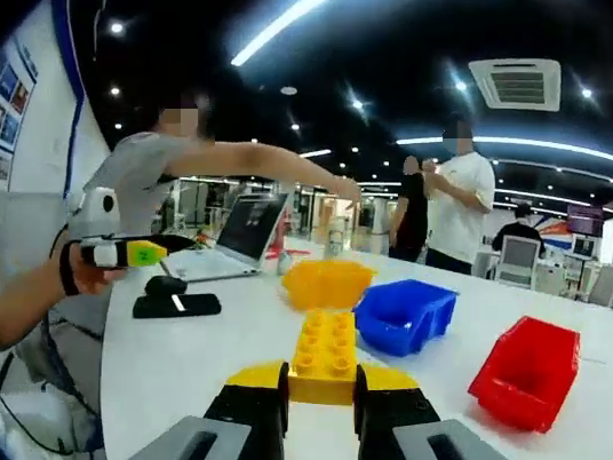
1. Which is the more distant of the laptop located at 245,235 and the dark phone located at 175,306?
Looks like the laptop.
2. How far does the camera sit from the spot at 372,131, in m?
Roughly 3.937 m from the viewpoint.
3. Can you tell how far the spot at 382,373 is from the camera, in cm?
8.4 cm.
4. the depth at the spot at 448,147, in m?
It's roughly 1.263 m from the lens.
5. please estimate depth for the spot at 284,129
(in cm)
Somewhere near 437.5 cm.
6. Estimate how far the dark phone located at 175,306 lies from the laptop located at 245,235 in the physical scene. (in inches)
17.1 in or so.
